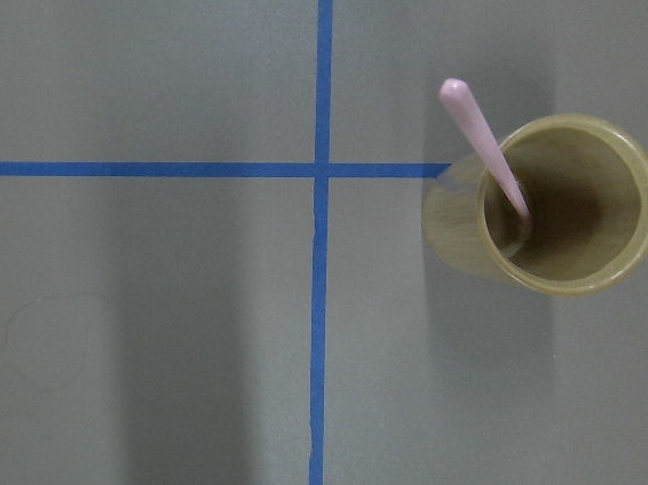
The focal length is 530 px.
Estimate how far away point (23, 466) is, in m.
0.39
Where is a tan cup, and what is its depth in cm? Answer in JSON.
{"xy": [581, 169], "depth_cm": 27.5}
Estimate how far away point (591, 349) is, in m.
0.36
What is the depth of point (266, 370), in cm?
37.5
